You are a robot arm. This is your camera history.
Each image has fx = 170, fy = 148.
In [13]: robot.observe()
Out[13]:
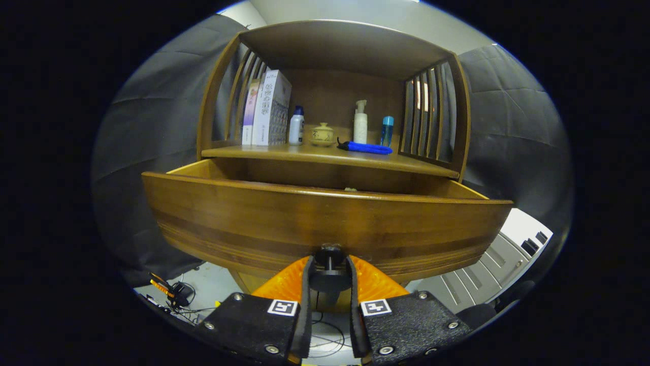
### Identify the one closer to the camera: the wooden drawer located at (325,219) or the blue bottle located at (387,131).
wooden drawer

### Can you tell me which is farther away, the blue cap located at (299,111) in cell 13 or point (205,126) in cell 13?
blue cap located at (299,111) in cell 13

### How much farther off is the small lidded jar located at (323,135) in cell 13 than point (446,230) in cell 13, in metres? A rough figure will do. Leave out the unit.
0.31

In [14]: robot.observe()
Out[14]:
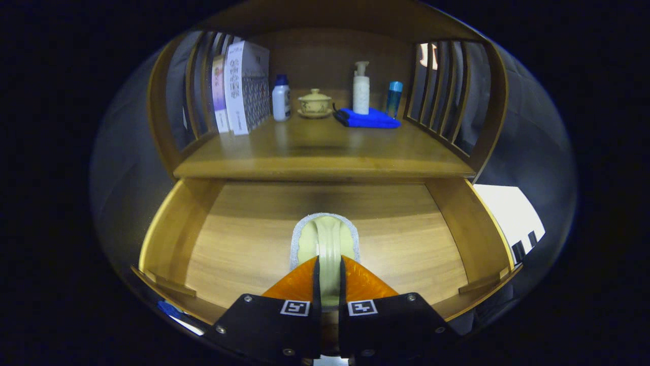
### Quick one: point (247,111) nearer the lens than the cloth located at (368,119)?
Yes.

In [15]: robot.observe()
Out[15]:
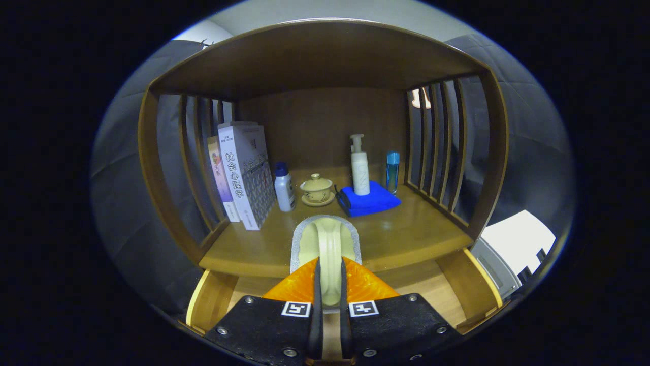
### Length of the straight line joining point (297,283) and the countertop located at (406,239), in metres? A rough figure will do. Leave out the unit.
0.25

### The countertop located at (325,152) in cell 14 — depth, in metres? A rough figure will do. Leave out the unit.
0.23

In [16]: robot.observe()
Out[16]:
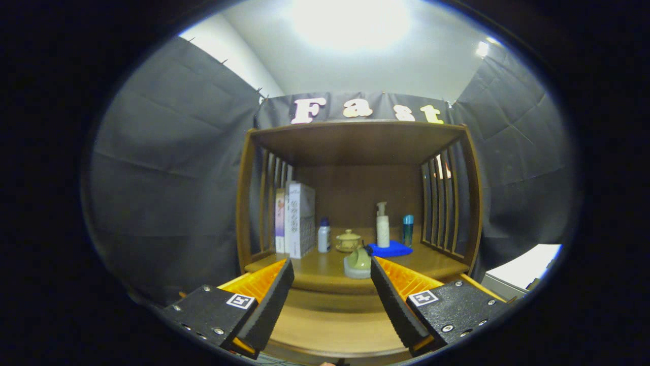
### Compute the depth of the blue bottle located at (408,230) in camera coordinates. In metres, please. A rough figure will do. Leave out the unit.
0.50

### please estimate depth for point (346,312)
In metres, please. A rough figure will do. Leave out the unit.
0.25

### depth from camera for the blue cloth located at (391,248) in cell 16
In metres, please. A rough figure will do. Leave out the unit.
0.46

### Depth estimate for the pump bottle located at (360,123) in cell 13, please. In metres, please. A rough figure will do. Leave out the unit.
0.48

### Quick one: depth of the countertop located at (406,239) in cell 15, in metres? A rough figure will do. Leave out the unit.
0.27

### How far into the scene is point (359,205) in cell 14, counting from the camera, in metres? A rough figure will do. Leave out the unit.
0.31

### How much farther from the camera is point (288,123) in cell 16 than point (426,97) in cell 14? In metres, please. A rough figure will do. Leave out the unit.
0.91

